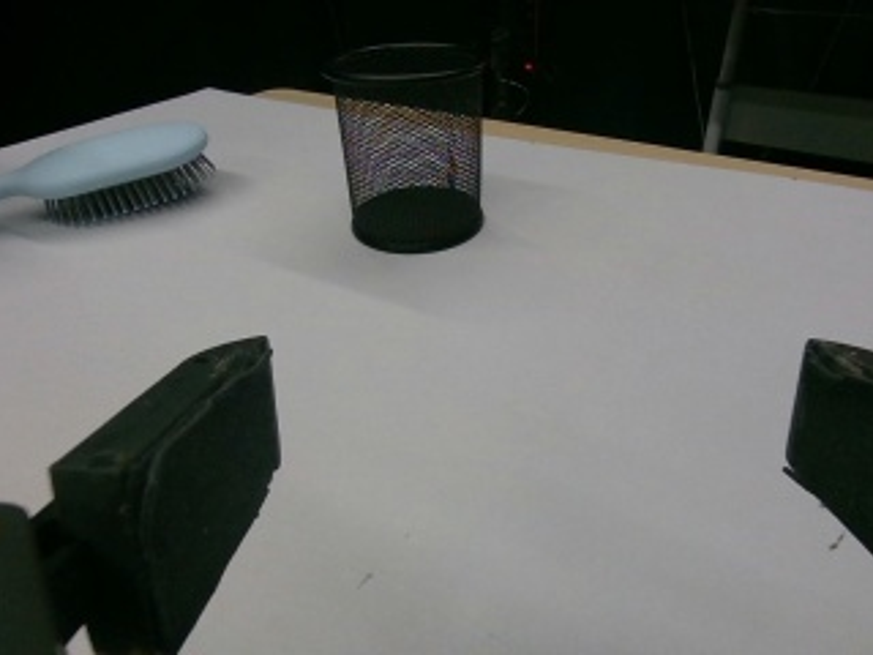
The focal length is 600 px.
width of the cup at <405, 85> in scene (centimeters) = 7.6
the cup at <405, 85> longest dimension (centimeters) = 12.0
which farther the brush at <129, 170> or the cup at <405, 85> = brush
